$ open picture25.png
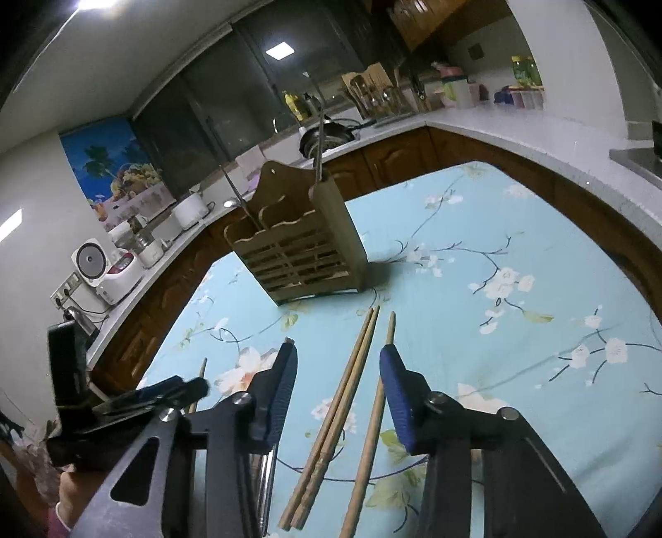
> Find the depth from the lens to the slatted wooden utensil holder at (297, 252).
28.3 centimeters
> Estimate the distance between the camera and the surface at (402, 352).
20.7 centimeters
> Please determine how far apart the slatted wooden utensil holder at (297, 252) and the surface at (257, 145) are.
165.0 centimeters
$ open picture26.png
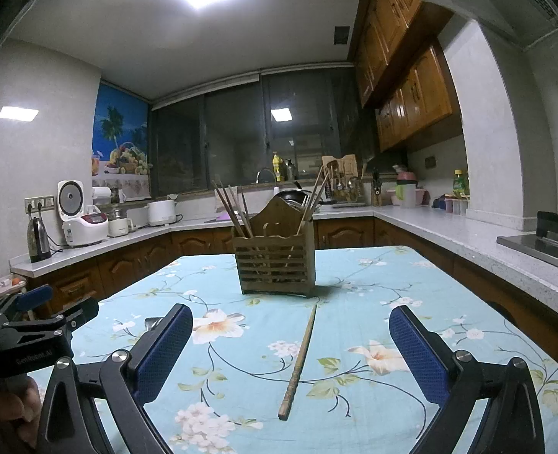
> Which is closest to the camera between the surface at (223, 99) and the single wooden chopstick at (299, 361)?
the single wooden chopstick at (299, 361)
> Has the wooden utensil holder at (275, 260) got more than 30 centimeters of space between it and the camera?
yes
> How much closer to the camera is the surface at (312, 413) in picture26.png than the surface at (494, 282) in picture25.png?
6.1 centimeters
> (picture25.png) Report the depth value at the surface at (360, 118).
130.2 centimeters
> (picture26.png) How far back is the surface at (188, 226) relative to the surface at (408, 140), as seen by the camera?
26.6 centimeters
